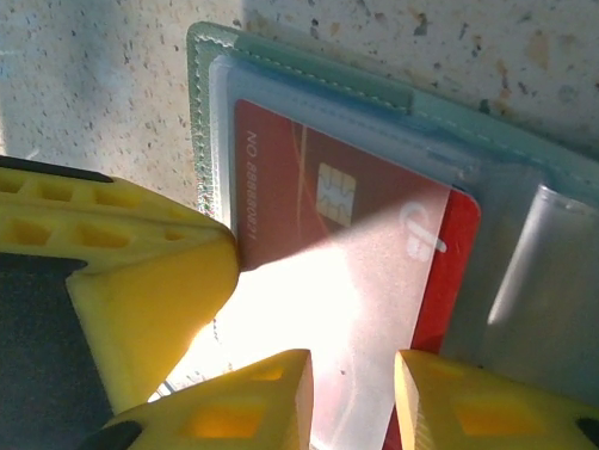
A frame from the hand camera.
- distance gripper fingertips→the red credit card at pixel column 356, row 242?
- 2.7 cm
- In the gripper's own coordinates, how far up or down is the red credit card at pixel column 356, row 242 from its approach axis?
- up by 2.5 cm
